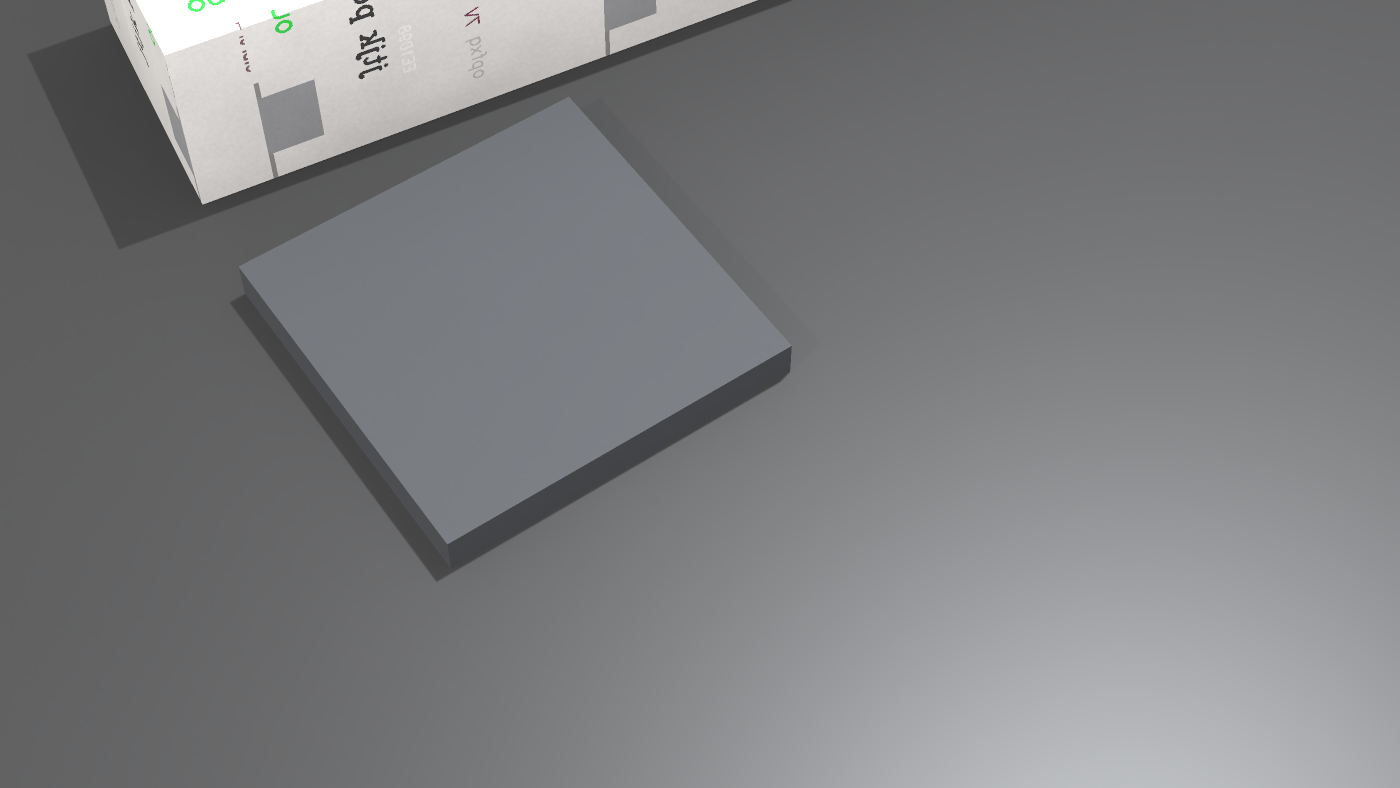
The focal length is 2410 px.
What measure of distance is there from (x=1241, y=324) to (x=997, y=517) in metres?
0.057

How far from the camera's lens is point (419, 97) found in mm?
417

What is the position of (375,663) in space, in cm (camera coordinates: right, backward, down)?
(-4.9, -36.3, 4.1)

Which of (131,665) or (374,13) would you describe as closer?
(131,665)

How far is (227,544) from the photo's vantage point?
37.5 centimetres

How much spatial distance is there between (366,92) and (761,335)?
8.1 centimetres

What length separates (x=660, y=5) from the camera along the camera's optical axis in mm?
429

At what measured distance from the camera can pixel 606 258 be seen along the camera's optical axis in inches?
15.66

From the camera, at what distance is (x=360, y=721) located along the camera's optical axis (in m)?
0.357

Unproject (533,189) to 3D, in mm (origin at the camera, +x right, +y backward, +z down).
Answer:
(-28, -406, -34)

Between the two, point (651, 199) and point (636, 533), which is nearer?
point (636, 533)

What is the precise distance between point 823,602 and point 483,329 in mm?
71

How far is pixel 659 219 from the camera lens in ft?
1.321

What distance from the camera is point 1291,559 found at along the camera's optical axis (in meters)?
0.374

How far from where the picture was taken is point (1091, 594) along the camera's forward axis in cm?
37.0

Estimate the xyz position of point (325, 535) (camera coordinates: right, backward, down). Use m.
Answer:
(-0.058, -0.376, 0.022)

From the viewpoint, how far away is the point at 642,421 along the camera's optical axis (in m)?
0.379

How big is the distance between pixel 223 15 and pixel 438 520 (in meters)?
0.089

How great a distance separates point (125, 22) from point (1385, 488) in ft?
0.735

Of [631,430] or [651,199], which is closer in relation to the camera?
[631,430]

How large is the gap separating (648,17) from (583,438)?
91 millimetres
